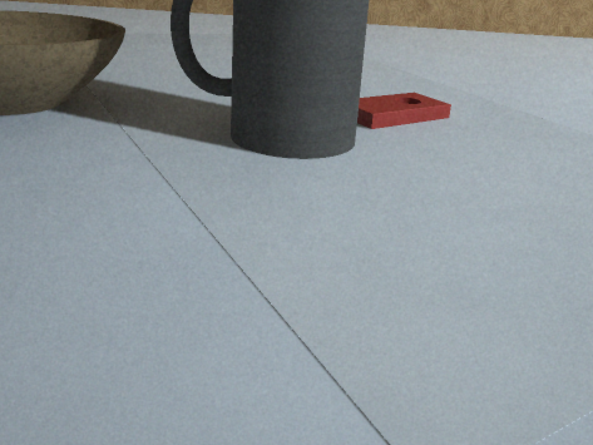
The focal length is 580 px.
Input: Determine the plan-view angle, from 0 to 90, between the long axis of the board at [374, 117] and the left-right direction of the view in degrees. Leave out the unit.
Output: 34
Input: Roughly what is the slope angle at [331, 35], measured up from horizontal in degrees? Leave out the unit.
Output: 90
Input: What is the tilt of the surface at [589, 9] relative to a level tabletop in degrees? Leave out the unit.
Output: 90
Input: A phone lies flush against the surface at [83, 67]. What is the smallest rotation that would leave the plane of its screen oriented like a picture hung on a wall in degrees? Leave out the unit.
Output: 35
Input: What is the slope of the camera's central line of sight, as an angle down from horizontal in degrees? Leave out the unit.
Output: 26
